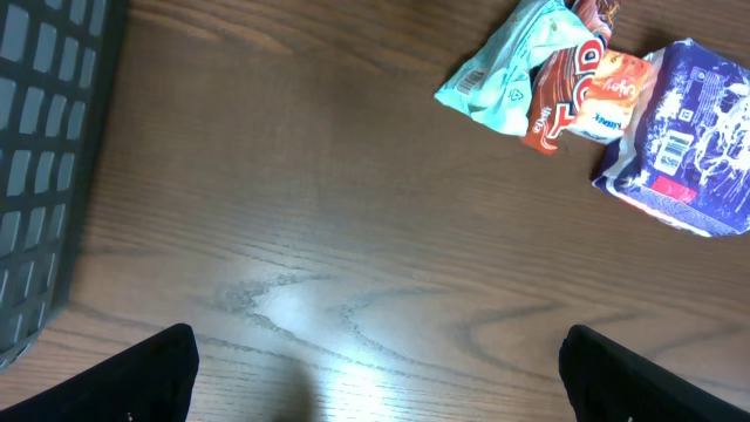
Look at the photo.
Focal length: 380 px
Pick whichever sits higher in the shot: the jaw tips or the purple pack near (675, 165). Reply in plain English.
In the shot, the purple pack near (675, 165) appears higher than the jaw tips.

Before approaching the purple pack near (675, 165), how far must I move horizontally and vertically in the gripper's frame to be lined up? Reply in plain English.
The alignment correction needed for the purple pack near (675, 165) in the gripper frame is 24 centimetres to the right and 3 centimetres down.

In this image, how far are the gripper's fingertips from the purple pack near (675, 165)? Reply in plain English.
Straight-line range from the fingertips to the purple pack near (675, 165): 33 centimetres.

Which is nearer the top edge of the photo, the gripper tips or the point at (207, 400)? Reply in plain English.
The gripper tips are closer to the top edge than the point at (207, 400).

